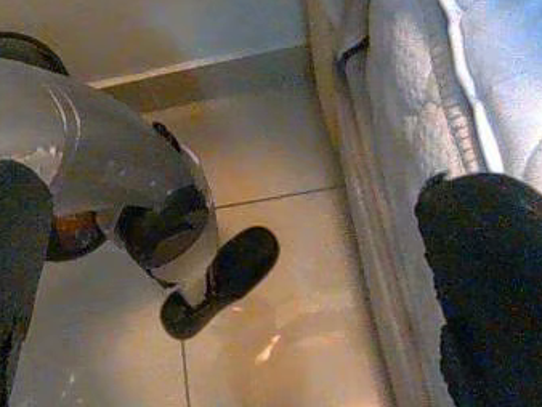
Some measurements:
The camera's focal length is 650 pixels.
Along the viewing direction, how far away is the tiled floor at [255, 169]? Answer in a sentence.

Seen from the camera, the tiled floor at [255, 169] lies at a depth of 937 mm.

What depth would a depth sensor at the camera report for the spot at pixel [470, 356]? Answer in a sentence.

Measured from the camera, the spot at pixel [470, 356] is 91 mm away.

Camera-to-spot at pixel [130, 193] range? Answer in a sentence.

By my estimate, the spot at pixel [130, 193] is 447 mm from the camera.

